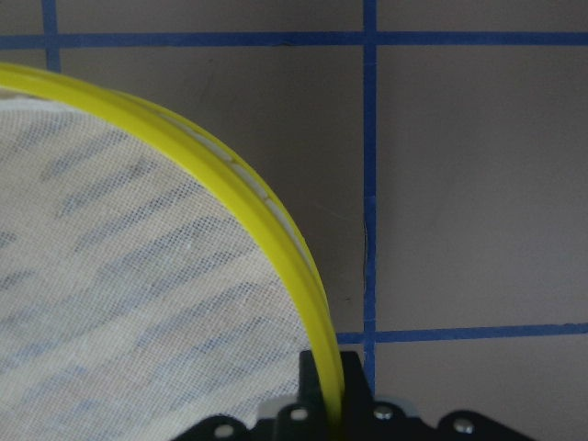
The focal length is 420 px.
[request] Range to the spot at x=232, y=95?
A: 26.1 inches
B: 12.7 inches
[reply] B
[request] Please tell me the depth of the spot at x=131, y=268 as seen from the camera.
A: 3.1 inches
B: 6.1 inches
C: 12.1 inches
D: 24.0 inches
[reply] B
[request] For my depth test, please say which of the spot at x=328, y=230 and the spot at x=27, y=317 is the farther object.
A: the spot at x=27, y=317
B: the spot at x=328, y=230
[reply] B
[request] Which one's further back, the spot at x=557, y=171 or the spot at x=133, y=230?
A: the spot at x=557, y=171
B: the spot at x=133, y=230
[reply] A
